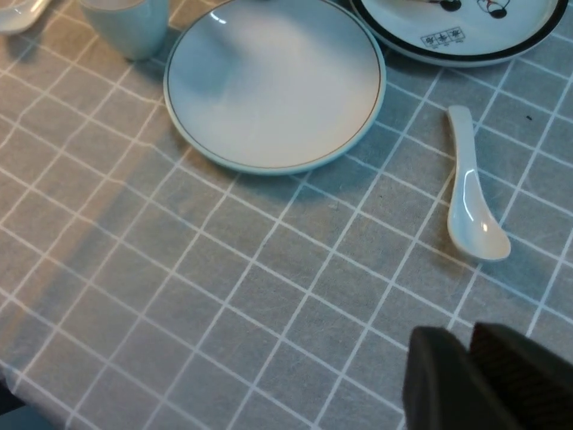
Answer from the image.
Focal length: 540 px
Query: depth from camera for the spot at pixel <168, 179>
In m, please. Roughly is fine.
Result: 0.44 m.
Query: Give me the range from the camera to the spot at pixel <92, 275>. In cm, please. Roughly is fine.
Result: 41 cm.
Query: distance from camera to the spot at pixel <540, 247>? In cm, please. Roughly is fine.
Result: 42 cm.
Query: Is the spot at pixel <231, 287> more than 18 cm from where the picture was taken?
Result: Yes.
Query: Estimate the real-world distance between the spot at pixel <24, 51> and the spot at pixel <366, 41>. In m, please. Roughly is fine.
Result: 0.31 m.
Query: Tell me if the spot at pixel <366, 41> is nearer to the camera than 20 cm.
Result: No.
